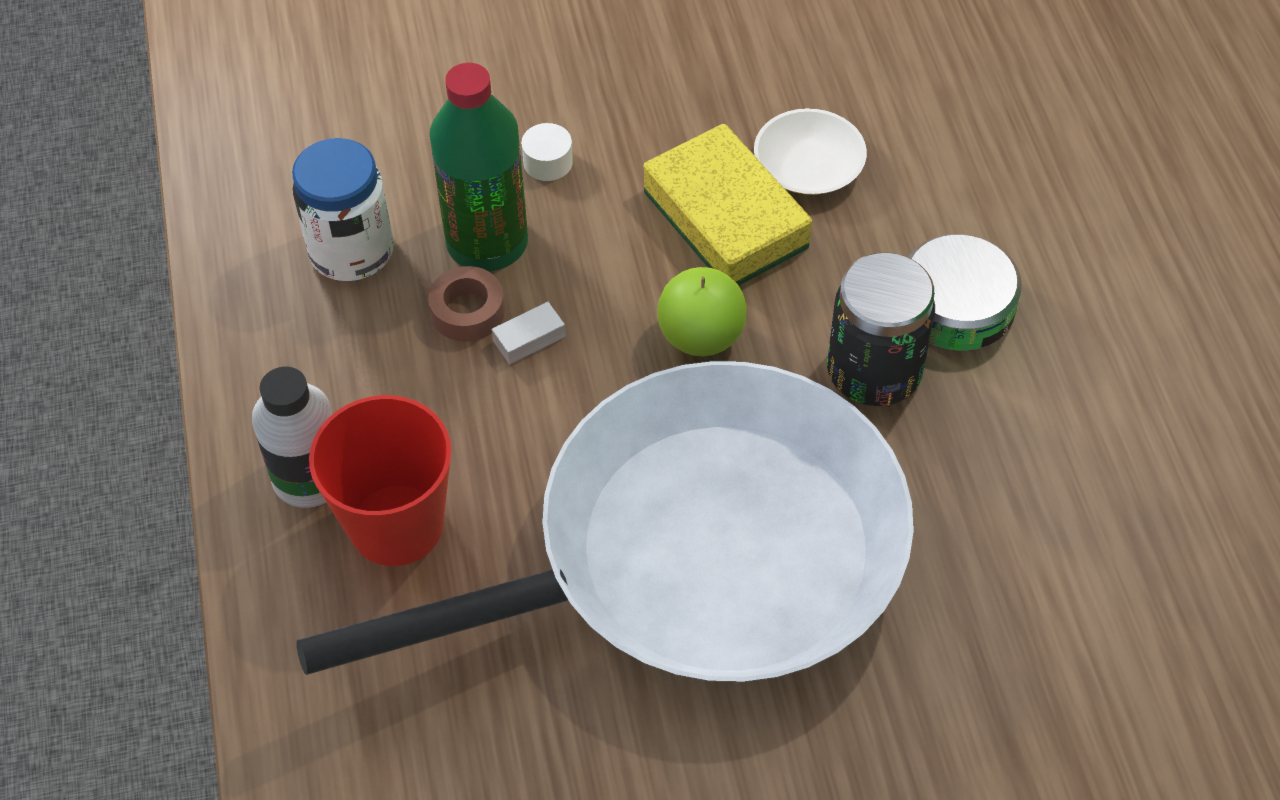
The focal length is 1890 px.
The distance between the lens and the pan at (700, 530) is 1.3 metres.
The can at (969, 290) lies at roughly 1.3 metres from the camera.
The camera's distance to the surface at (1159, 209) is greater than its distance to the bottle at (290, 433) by 0.2 metres.
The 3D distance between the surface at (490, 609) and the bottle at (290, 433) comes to 0.2 metres.
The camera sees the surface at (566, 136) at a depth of 1.4 metres.
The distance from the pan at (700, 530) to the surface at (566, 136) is 0.3 metres.
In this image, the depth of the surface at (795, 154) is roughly 1.5 metres.
